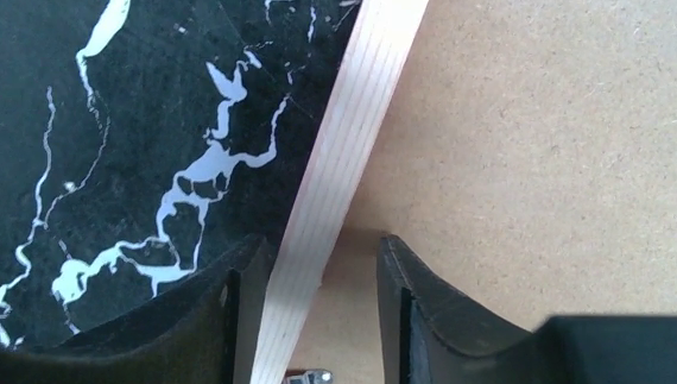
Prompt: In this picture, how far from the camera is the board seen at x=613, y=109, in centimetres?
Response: Looks like 13.3 centimetres.

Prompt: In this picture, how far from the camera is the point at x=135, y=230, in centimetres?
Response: Looks like 17.1 centimetres.

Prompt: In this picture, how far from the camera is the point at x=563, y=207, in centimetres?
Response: Looks like 14.6 centimetres.

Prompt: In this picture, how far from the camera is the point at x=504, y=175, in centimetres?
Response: Looks like 14.3 centimetres.

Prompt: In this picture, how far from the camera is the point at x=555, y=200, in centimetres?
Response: Looks like 14.5 centimetres.

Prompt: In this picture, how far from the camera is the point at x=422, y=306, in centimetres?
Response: Looks like 8.9 centimetres.

